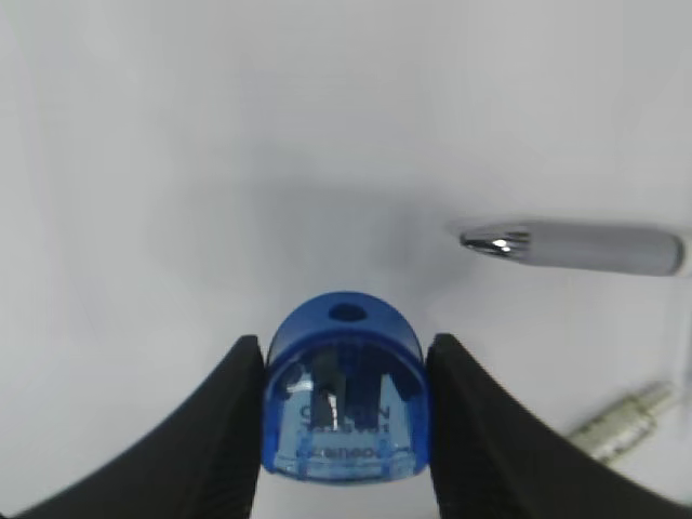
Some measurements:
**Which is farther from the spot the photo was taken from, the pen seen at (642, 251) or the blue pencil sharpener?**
pen

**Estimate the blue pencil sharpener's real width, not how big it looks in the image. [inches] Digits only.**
1.2

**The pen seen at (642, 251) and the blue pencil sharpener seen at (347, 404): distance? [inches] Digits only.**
3.4

